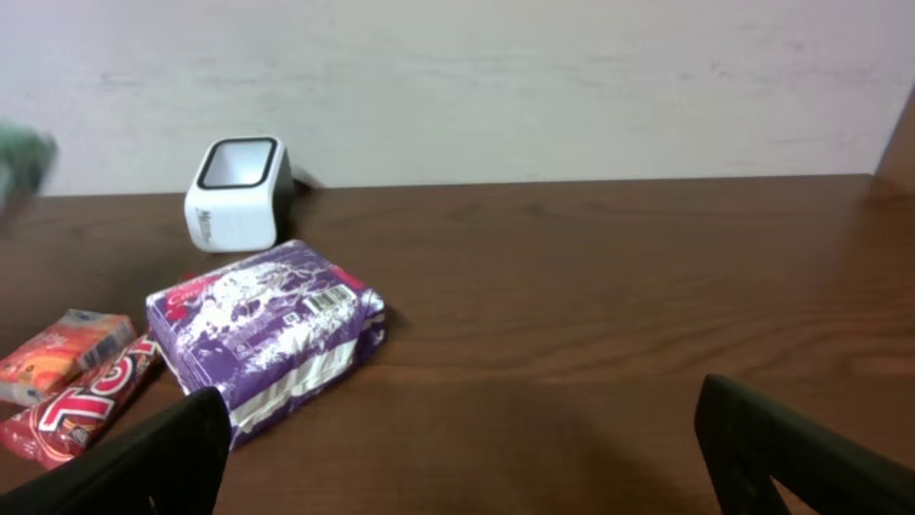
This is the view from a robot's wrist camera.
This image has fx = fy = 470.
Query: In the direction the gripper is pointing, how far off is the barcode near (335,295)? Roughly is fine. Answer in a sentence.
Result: The barcode near (335,295) lies ahead of the gripper tips, along the gripper axis, by 0.20 meters.
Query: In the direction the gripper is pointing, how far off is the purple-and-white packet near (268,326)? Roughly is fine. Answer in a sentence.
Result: The purple-and-white packet near (268,326) lies ahead of the gripper tips, along the gripper axis, by 0.16 meters.
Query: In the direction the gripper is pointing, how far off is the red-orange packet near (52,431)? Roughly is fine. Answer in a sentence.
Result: The red-orange packet near (52,431) lies ahead of the gripper tips, along the gripper axis, by 0.13 meters.
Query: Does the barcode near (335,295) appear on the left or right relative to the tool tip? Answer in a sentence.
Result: With respect to the fingers, the barcode near (335,295) is located on the left.
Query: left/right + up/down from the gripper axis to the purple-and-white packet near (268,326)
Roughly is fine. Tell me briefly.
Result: Shift 0.11 meters left and 0.08 meters down.
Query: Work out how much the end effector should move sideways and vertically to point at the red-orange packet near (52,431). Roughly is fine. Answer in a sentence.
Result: To line the gripper up with the red-orange packet near (52,431), it should move 0.24 meters left and 0.13 meters down.
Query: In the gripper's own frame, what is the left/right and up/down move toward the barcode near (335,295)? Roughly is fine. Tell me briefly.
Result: It's 0.08 meters left and 0.08 meters down.
